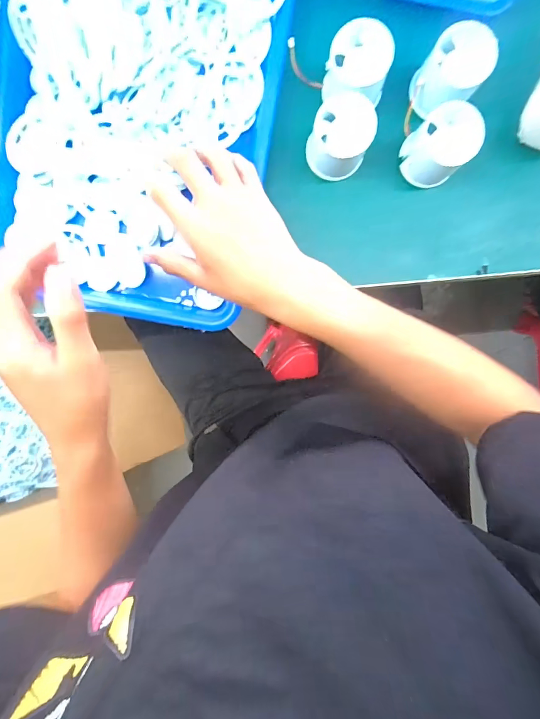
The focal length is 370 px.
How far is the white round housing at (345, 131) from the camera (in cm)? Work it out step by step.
Edges: (341, 93), (341, 180)
Real size: about 7.9 cm
Apparent size = 180 - 93 = 87 px
Distance from the camera = focal length * real size / apparent size = 370 * 7.9 / 87 = 33.6 cm
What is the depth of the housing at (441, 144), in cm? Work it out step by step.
Edges: (402, 176), (480, 112)
Real size: about 9.1 cm
Apparent size = sqrt((480 - 402)^2 + (176 - 112)^2) = 101 px
Distance from the camera = focal length * real size / apparent size = 370 * 9.1 / 101 = 33.3 cm
